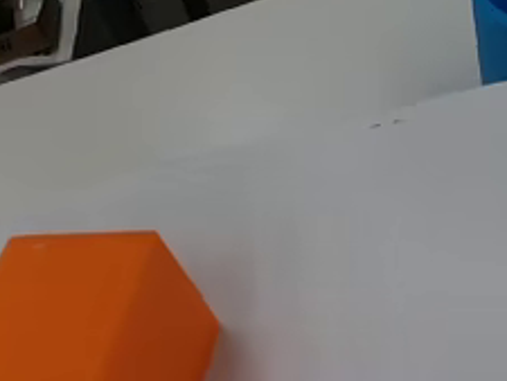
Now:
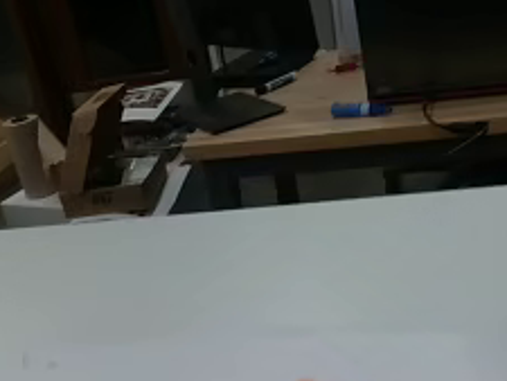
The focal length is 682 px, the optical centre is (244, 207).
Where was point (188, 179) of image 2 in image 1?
[83, 3]
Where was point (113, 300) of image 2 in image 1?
[29, 165]
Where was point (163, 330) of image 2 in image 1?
[80, 182]
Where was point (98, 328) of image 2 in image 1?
[21, 194]
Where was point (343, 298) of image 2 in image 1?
[232, 115]
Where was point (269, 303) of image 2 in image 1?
[169, 135]
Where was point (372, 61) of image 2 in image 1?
out of view
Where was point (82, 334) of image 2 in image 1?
[9, 204]
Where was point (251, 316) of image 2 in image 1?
[155, 152]
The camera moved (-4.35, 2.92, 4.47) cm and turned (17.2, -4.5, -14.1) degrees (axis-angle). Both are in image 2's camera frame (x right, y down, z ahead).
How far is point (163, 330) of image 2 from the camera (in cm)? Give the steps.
In image 1: (80, 182)
Lens distortion: small
With the camera's turn undone = (80, 182) rotated by (-17.2, 4.5, 14.1) degrees = (118, 354)
Disparity in x = 118 - 163 = -45 px
Pixels from centre = 118 - 244 = -126 px
Depth = (focal length * move right - pixels from centre * move ahead) / disparity = (682 * (-4.35) - (-126) * 4.47) / (-45) = (-2966.7 - (-563.22)) / (-45) = -2403.48 / (-45) = 53.4 cm
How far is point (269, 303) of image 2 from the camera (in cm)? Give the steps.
In image 1: (169, 135)
Lens distortion: small
With the camera's turn undone = (169, 135) rotated by (-17.2, 4.5, 14.1) degrees = (217, 330)
Disparity in x = 217 - 269 = -52 px
Pixels from centre = 217 - 244 = -27 px
Depth = (focal length * move right - pixels from centre * move ahead) / disparity = (682 * (-4.35) - (-27) * 4.47) / (-52) = (-2966.7 - (-120.69)) / (-52) = -2846.01 / (-52) = 54.7 cm
